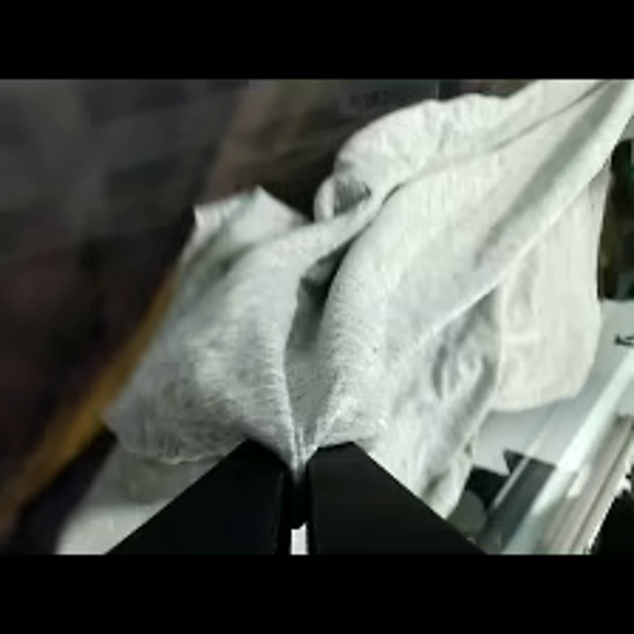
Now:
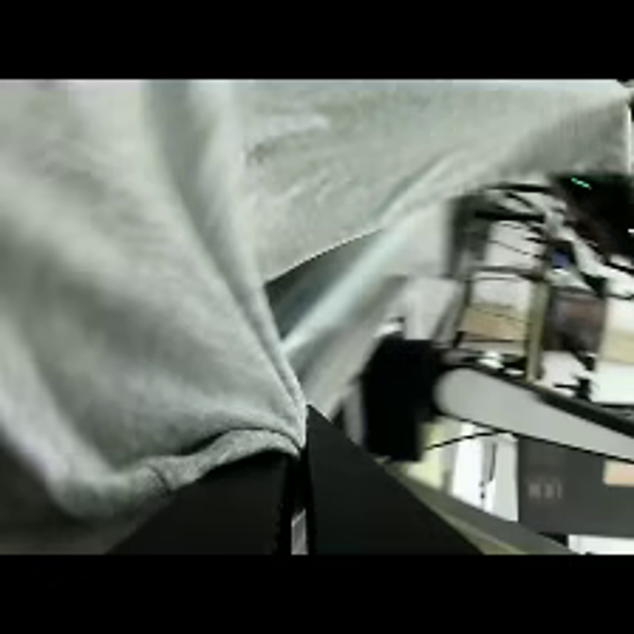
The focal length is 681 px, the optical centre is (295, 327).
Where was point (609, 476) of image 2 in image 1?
out of view
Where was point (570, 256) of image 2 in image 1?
out of view
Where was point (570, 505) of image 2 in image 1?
out of view
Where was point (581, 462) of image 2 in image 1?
out of view
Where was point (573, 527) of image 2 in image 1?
out of view
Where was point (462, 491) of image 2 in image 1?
out of view
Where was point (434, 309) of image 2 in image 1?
out of view
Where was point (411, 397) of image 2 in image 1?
out of view
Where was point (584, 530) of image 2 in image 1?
out of view
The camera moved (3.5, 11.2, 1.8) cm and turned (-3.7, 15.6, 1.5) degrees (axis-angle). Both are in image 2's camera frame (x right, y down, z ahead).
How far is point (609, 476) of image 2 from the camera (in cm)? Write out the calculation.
Match in image 1: out of view, so can't triangulate
Depth by eye ≈ 171.1 cm
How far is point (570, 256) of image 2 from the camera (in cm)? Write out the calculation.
Match in image 1: out of view, so can't triangulate
Depth by eye ≈ 282.4 cm
